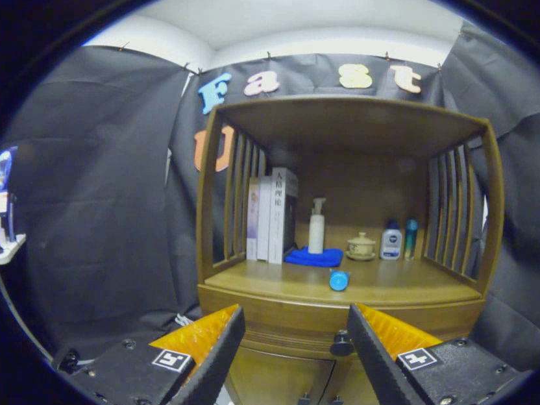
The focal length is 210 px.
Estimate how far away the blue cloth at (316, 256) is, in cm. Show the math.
Actual size ≈ 14.1 cm
Endpoints: (288, 255), (341, 258)
Size in pixels = √((341 − 288)² + (258 − 255)²) = 53 px
Distance from the camera = focal length × actual size ÷ size in pixels = 210 × 14.1 ÷ 53 = 55.9 cm
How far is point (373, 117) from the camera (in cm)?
34.1
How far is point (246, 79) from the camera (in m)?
0.989
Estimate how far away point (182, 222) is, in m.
1.047
